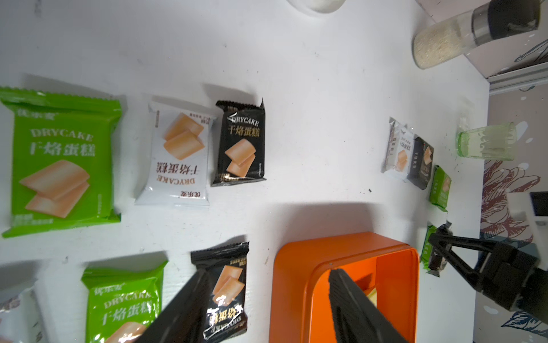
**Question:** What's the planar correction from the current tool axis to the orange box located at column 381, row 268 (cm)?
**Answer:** Right: 16.6cm, down: 16.9cm

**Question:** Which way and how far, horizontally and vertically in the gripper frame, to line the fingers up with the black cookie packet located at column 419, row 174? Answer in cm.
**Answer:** Right: 26.1cm, down: 7.4cm

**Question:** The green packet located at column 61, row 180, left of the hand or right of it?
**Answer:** Left

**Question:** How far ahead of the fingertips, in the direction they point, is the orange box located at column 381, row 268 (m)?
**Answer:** 0.132m

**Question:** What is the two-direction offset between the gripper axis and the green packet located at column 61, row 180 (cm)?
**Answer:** Left: 13.0cm, up: 2.8cm

